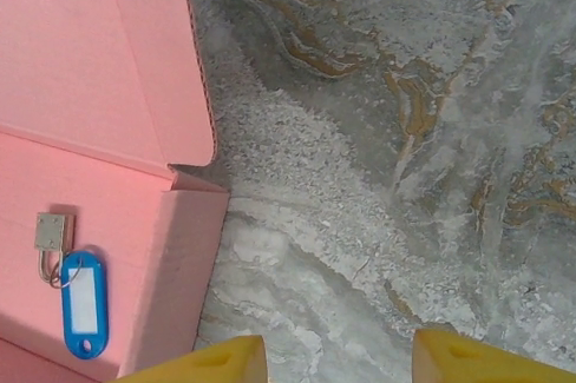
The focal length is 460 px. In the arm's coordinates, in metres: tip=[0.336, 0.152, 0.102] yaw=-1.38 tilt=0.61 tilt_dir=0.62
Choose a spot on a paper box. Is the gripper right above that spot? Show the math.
Paper box: at (79, 85)
Spot straight below the gripper: (402, 296)
Offset right in the image ≈ -0.094 m
Offset up in the image ≈ 0.074 m
Image right, in the arm's axes = (cos(yaw), sin(yaw)) = (cos(-1.38), sin(-1.38)) = (0.190, -0.982)
Image up, in the arm's axes = (-sin(yaw), cos(yaw)) = (0.982, 0.190)
Move = offset right × image right + offset up × image up = -0.094 × (0.190, -0.982) + 0.074 × (0.982, 0.190) = (0.055, 0.106) m
Goal = tip + move = (0.336, 0.152) + (0.055, 0.106) = (0.391, 0.258) m
Distance to move = √(0.055² + 0.106²) = 0.119 m
Lined up (within 0.02 m)? 0.119 ≥ 0.02, so no
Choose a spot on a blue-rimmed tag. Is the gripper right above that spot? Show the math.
Blue-rimmed tag: at (85, 297)
Spot straight below the gripper: (402, 296)
Offset right in the image ≈ -0.144 m
Offset up in the image ≈ -0.003 m
Image right, in the arm's axes = (cos(yaw), sin(yaw)) = (cos(-1.38), sin(-1.38)) = (0.190, -0.982)
Image up, in the arm's axes = (-sin(yaw), cos(yaw)) = (0.982, 0.190)
Move = offset right × image right + offset up × image up = -0.144 × (0.190, -0.982) + (-0.003) × (0.982, 0.190) = (-0.030, 0.141) m
Goal = tip + move = (0.336, 0.152) + (-0.030, 0.141) = (0.306, 0.293) m
Distance to move = √((-0.030)² + 0.141²) = 0.144 m
Lined up (within 0.02 m)? 0.144 ≥ 0.02, so no
